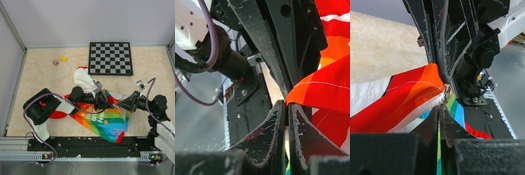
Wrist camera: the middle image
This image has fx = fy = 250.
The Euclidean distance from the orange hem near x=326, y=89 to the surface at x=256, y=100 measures 37.5 centimeters.
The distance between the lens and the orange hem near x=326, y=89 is 13.9 centimeters.
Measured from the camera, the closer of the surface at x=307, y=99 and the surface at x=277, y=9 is the surface at x=307, y=99.
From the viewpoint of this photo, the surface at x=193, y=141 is 63.1 centimeters away.
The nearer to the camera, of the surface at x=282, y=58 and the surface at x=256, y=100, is the surface at x=282, y=58.
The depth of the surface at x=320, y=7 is 45.1 centimeters.
